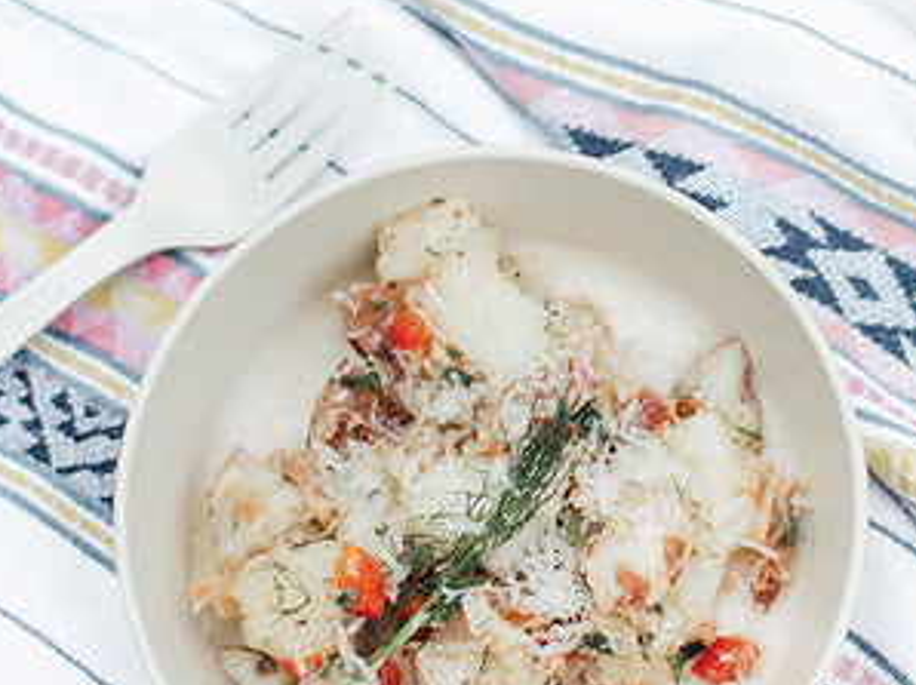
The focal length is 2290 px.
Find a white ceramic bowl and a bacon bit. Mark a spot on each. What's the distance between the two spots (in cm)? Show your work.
White ceramic bowl: pixel (281, 376), depth ≈ 48.9 cm
Bacon bit: pixel (355, 416), depth ≈ 46.3 cm
Offset across the image ≈ 1.7 cm
Depth offset = 48.9 - 46.3 = 2.6 cm
Straight-line distance = sqrt(offset across the image^2 + depth offset^2) = sqrt(1.7^2 + 2.6^2) = 3.1 cm
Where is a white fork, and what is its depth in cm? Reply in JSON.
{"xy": [158, 219], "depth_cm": 49.5}
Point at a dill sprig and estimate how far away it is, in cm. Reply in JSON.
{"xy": [496, 526], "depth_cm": 44.0}
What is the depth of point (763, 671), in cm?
46.9
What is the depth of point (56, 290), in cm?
49.2
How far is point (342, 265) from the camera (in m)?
0.481
